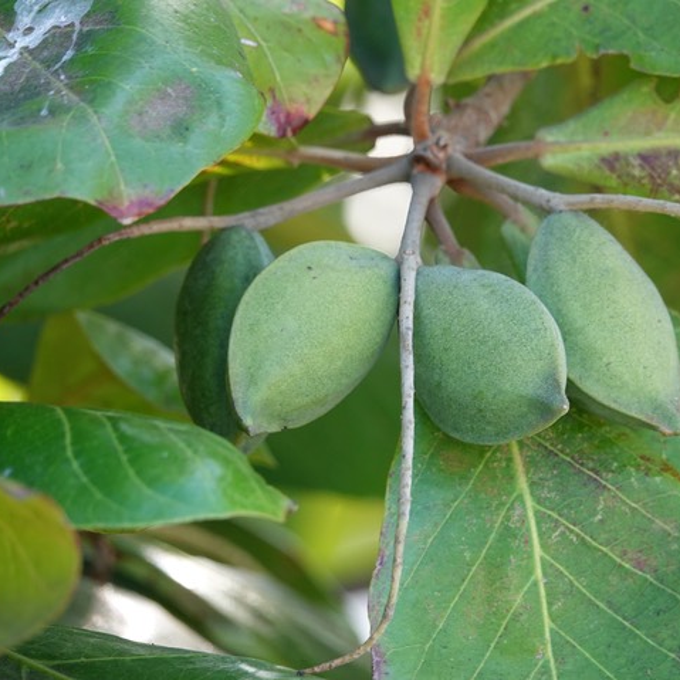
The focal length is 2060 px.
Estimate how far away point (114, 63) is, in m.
0.42
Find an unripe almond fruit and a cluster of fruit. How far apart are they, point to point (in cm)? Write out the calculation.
Unripe almond fruit: at (609, 324), depth: about 43.6 cm
Cluster of fruit: at (457, 337), depth: about 42.5 cm
Difference across the image: about 3.2 cm
Depth difference = 43.6 - 42.5 = 1.1 cm
Straight-line distance = sqrt(difference across the image^2 + depth difference^2) = sqrt(3.2^2 + 1.1^2) = 3.4 cm
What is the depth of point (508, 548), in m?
0.45
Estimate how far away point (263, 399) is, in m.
0.42
